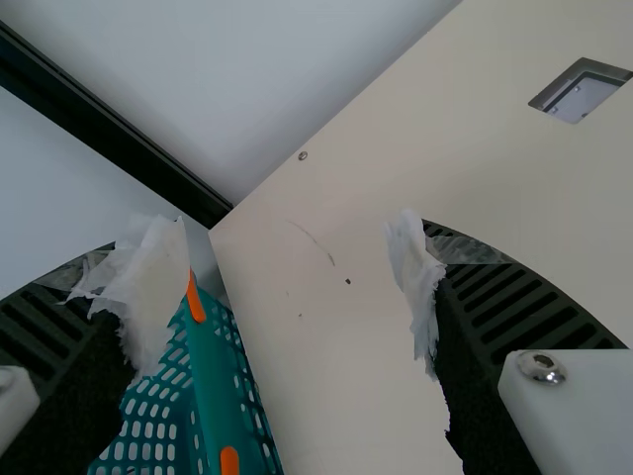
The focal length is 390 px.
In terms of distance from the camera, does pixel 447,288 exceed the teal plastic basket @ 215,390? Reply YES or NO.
NO.

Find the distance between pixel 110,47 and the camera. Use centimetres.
Pixel 110,47 sits about 42.5 cm away.

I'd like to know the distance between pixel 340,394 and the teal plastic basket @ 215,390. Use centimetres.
Close to 10.4 cm.

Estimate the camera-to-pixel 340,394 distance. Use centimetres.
The depth is 32.2 cm.

